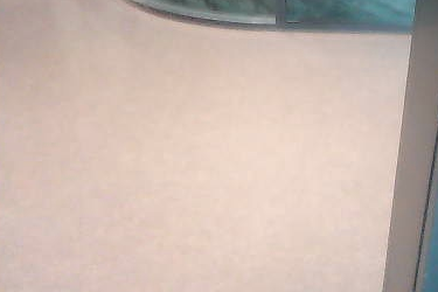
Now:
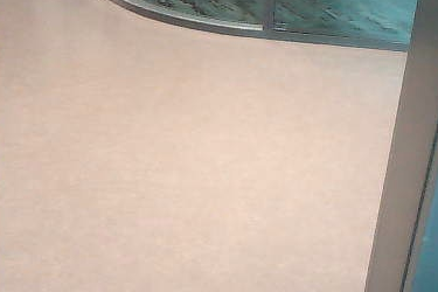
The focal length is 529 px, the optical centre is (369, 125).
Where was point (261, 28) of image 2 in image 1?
[273, 21]
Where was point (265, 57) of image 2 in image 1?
[280, 50]
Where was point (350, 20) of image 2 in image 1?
[362, 6]
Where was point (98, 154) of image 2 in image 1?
[126, 158]
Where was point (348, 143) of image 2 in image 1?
[366, 132]
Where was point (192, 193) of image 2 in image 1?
[218, 191]
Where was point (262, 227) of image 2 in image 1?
[287, 221]
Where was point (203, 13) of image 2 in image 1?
[217, 9]
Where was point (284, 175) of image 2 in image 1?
[305, 168]
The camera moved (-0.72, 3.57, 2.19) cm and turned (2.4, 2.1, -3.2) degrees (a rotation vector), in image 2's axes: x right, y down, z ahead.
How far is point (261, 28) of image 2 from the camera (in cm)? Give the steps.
Match in image 1: (273, 21)
Lens distortion: small
Without the rotation = (273, 21) rotated by (-2.4, -2.1, 3.2) degrees = (259, 37)
Shift in y = 37 - 28 = 9 px, too small to triangulate
Estimated depth ≈ 241.4 cm
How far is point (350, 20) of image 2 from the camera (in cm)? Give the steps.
Match in image 1: (362, 6)
Lens distortion: small
Without the rotation = (362, 6) rotated by (-2.4, -2.1, 3.2) degrees = (349, 28)
Shift in y = 28 - 20 = 8 px, too small to triangulate
Estimated depth ≈ 246.0 cm
